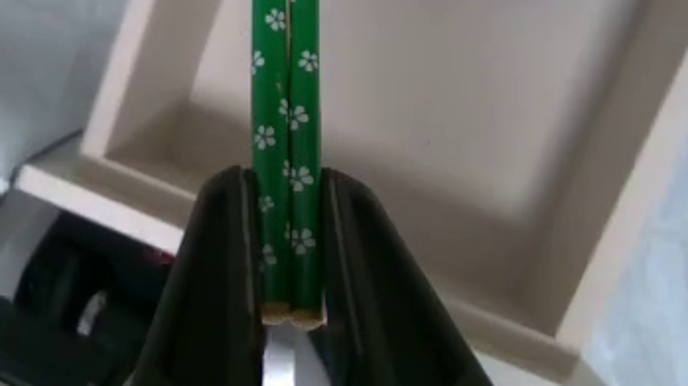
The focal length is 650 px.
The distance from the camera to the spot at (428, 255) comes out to 56.9 centimeters.
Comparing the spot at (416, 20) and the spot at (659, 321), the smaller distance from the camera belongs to the spot at (416, 20).
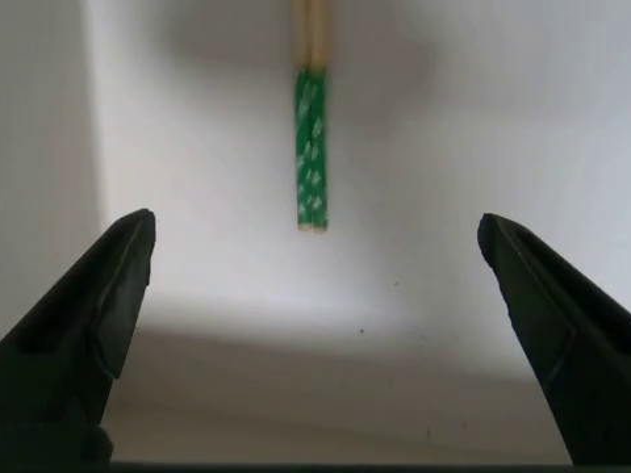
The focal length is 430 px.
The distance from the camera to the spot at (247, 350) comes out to 25.2 centimeters.
